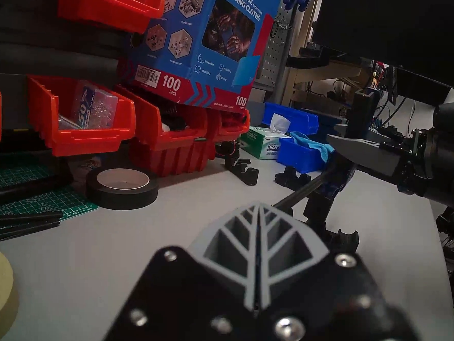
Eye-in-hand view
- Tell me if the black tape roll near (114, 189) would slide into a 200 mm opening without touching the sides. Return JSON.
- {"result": true}
